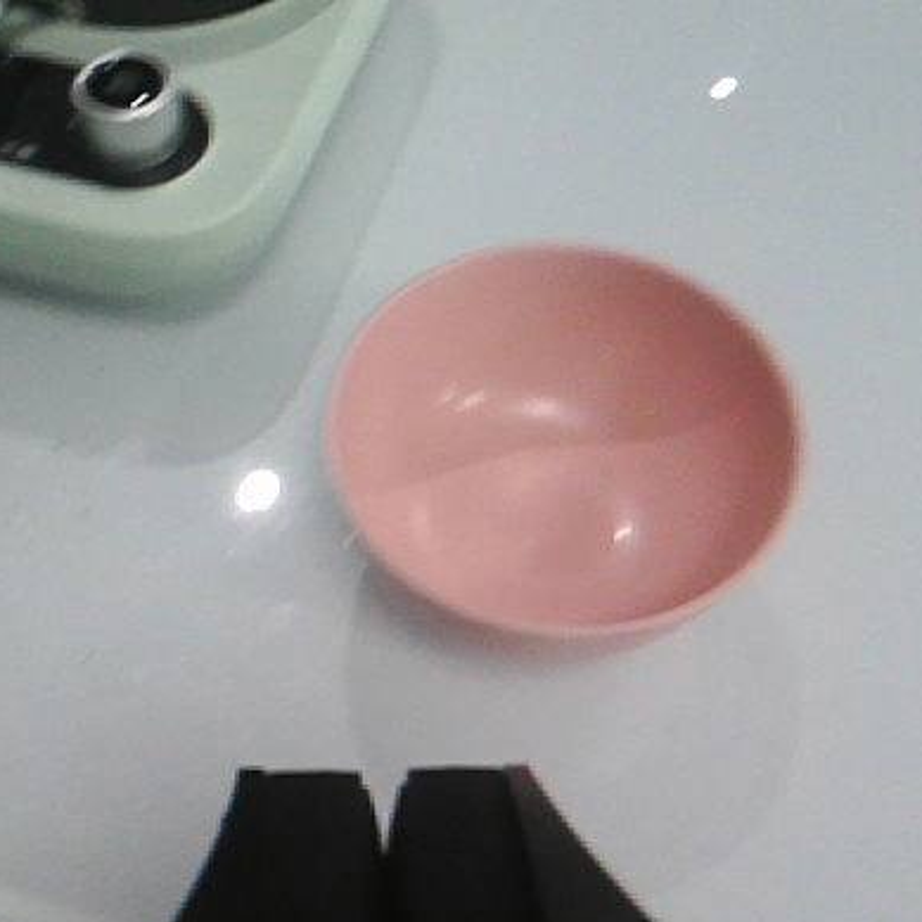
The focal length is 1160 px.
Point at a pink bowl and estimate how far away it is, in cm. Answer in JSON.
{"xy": [567, 444], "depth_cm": 36.9}
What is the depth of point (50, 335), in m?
0.42
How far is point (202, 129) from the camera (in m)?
0.38
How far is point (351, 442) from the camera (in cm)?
34.9
